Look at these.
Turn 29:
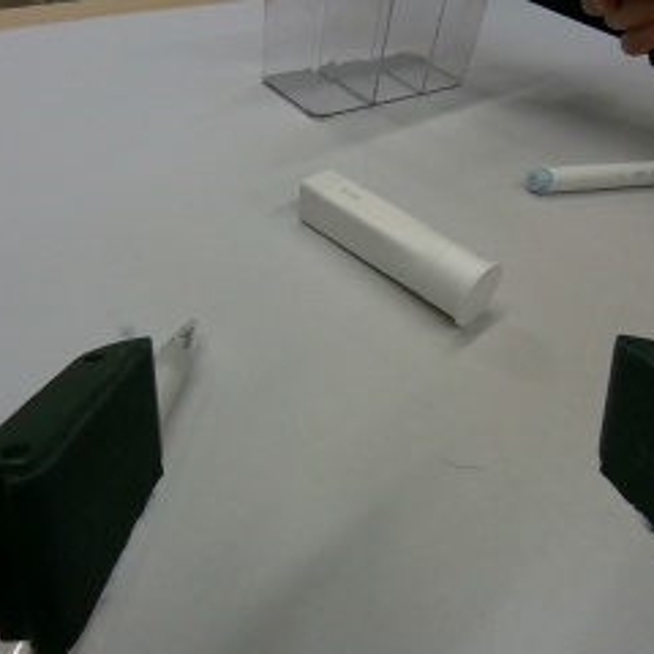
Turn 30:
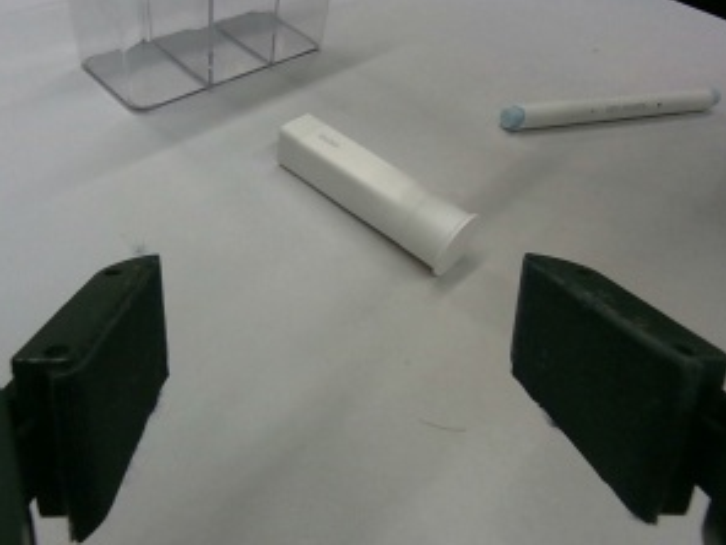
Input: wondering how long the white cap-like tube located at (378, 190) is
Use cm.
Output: 9.1
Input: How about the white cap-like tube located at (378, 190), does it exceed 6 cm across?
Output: Nope
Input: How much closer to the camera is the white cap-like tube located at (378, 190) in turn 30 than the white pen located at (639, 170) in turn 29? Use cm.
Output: 11.0
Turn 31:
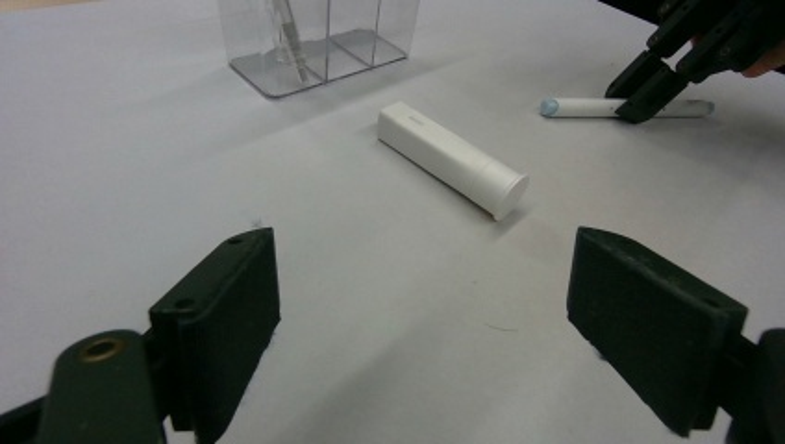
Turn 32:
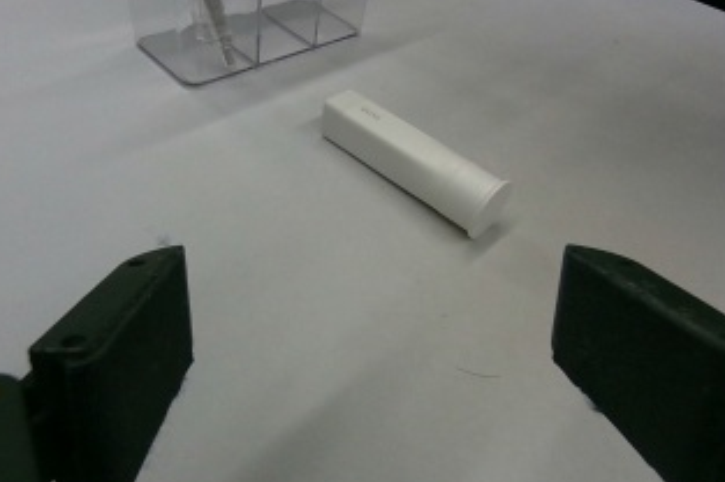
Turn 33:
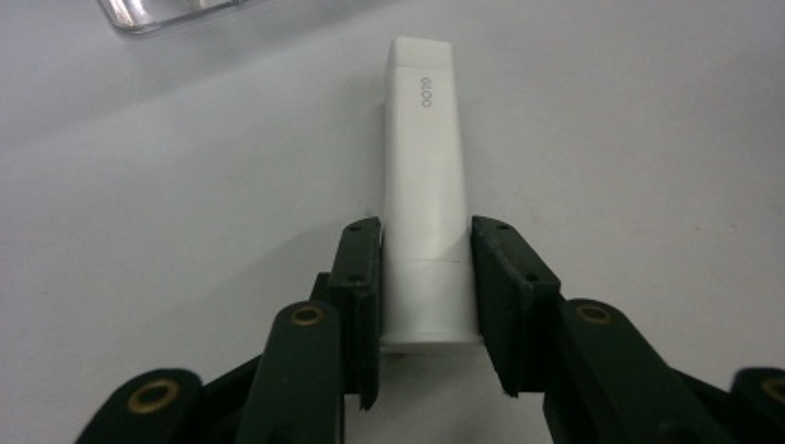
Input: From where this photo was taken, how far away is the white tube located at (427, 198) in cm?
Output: 8.8
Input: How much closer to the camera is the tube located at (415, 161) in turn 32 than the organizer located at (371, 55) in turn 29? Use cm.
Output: 12.5
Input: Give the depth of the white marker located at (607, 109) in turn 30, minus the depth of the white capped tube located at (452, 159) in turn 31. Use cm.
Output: 8.1
